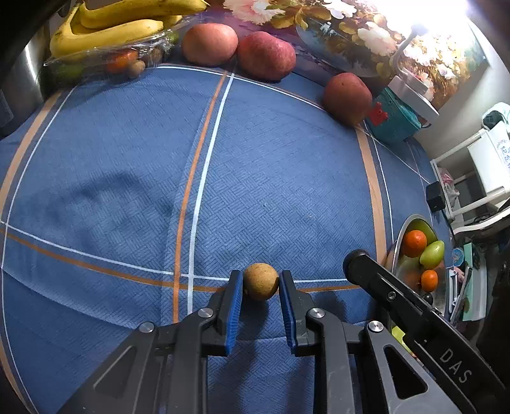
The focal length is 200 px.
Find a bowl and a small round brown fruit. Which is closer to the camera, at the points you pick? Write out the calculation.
Bowl: pixel (396, 255), depth ≈ 15.9 cm
Small round brown fruit: pixel (260, 283), depth ≈ 11.4 cm
Comparison: 11.4 < 15.9
Answer: small round brown fruit
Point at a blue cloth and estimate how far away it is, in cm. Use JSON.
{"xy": [127, 178], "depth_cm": 12.1}
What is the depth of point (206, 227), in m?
0.13
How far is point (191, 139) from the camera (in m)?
0.15
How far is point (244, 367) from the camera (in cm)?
11.5
